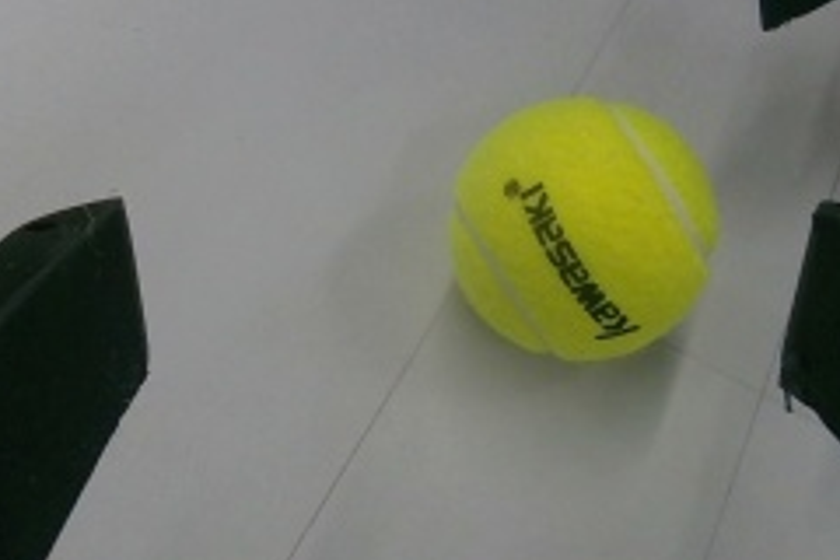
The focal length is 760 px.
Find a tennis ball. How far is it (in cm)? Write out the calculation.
Pixel: (582, 225)
Endpoints: (449, 229), (715, 229)
Size in the image = 715 - 449 = 266 px
Real size ≈ 6.3 cm
Depth = focal length · real size / size in the image = 760 · 6.3 / 266 = 18.0 cm
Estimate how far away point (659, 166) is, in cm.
17.1
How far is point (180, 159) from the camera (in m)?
0.234
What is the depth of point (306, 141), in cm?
24.2
